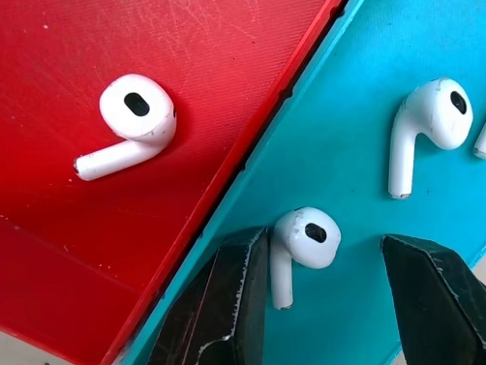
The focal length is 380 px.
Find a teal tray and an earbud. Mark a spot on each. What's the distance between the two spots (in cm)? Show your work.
Teal tray: at (398, 39), depth ≈ 9.4 cm
Earbud: at (137, 109), depth ≈ 8.8 cm
Difference across the image ≈ 6.5 cm
Depth difference = 9.4 - 8.8 = 0.6 cm
Total distance = √(difference across the image² + depth difference²) = √(6.5² + 0.6²) = 6.5 cm
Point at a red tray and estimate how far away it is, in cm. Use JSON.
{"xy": [90, 252], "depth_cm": 10.3}
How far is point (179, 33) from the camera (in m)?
0.091
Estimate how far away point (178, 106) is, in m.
0.095
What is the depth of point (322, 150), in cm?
9.7
